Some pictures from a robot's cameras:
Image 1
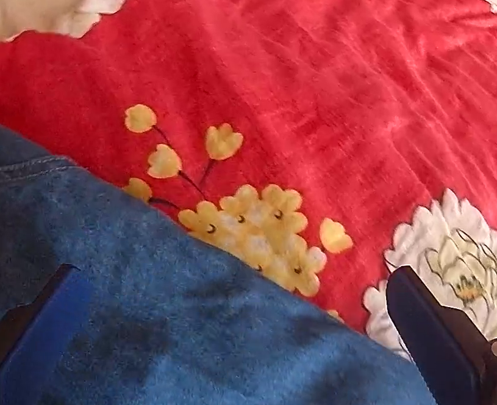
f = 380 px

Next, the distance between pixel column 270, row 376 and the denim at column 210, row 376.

0.8 inches.

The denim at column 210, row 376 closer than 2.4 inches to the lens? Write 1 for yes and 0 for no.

0

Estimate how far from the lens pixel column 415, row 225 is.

6.4 inches.

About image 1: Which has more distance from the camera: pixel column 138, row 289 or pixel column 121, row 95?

Pixel column 121, row 95.

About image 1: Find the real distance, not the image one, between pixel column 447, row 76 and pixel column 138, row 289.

10.9 inches.

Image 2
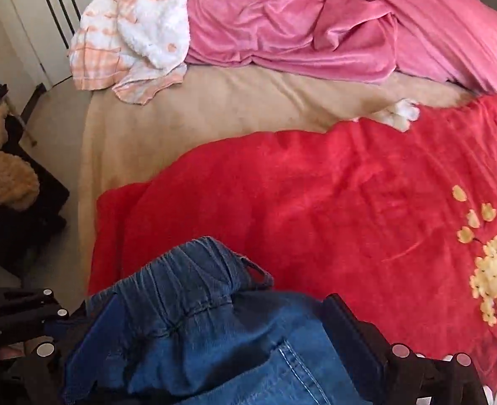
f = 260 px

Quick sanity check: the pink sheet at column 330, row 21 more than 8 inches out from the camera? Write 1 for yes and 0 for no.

1

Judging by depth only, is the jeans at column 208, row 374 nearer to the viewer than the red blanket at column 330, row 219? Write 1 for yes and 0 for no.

1

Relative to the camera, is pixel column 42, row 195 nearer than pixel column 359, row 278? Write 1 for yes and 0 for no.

0

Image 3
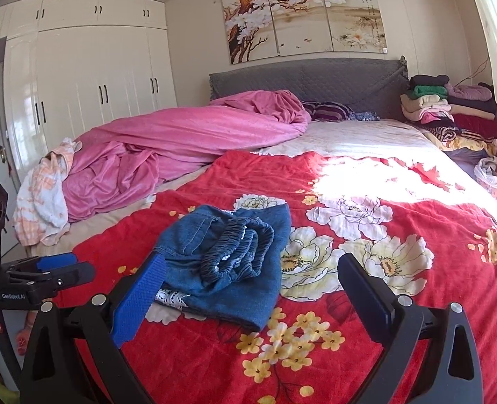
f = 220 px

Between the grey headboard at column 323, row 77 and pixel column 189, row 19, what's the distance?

82.2 inches.

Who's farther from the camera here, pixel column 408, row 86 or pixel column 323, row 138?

Pixel column 408, row 86.

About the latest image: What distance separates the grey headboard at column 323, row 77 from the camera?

68.5 inches.

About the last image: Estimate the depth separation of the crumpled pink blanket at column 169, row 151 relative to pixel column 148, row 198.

8.7 inches.

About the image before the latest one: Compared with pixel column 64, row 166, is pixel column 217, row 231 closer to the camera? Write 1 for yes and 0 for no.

1

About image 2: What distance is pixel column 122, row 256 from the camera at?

6.6 inches.

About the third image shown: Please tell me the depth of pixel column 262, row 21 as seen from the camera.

70.9 inches.

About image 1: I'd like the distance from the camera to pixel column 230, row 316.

4.9 inches.

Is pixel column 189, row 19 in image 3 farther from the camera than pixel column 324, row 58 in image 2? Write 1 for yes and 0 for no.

1

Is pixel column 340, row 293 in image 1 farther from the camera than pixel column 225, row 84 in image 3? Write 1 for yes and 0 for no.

0

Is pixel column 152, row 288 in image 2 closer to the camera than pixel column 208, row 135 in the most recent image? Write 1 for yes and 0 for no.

1

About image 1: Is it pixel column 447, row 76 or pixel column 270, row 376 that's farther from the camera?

Pixel column 447, row 76.

